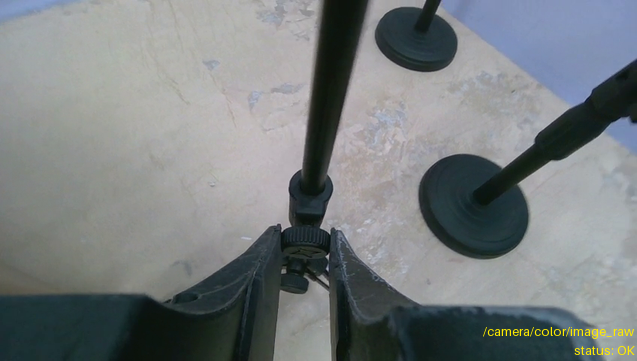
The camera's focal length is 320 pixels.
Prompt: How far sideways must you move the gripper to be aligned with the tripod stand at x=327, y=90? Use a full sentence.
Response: With respect to the gripper tips, the lateral displacement of the tripod stand at x=327, y=90 is 0.9 cm to the right.

